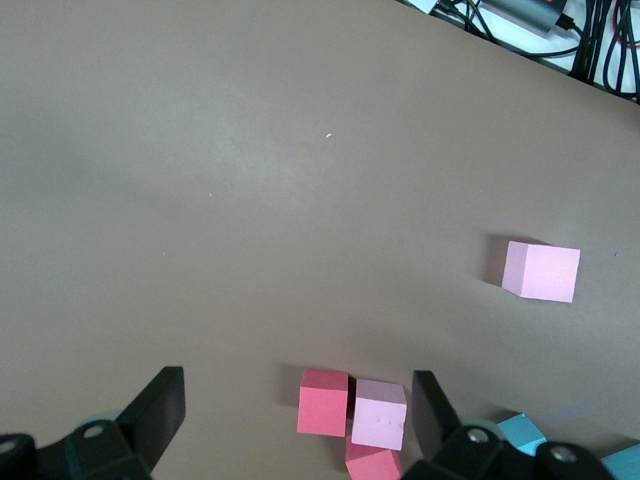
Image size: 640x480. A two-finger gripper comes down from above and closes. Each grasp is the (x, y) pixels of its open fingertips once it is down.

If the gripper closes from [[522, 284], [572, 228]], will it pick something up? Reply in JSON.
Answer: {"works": false, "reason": "finger_hits_object"}

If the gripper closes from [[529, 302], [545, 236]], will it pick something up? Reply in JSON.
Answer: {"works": true}

